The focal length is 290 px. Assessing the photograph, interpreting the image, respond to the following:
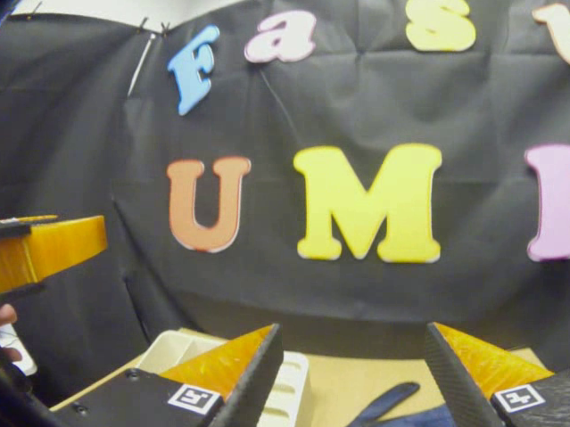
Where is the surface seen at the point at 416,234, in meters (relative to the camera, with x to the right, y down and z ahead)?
(0.300, 0.054, 0.628)

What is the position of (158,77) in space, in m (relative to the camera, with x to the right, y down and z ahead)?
(-0.495, -0.559, 0.905)

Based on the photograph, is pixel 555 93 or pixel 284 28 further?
pixel 284 28

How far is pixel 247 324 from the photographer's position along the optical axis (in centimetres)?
85.6

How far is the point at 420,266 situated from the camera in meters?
0.629

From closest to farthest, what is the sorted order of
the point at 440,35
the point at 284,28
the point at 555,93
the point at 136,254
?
the point at 555,93 → the point at 440,35 → the point at 284,28 → the point at 136,254

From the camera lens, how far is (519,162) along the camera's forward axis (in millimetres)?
500

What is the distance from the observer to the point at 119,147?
3.100 ft

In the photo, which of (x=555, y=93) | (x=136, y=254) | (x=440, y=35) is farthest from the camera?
(x=136, y=254)

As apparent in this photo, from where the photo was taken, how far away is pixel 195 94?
2.763ft

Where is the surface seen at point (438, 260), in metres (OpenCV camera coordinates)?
(0.351, 0.123, 0.606)

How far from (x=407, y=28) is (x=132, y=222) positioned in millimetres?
1052

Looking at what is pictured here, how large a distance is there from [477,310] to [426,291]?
0.147 m

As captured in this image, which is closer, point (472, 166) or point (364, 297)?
point (472, 166)

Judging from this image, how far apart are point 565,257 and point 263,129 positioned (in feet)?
2.828

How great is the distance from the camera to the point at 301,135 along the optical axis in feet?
2.355

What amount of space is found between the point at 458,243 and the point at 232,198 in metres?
0.602

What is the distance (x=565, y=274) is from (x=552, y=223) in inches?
6.23

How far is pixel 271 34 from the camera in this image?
716 mm

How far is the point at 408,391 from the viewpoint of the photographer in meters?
0.519

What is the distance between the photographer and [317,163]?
0.711m

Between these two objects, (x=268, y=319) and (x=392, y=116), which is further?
(x=268, y=319)

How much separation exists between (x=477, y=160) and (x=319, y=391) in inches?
29.30
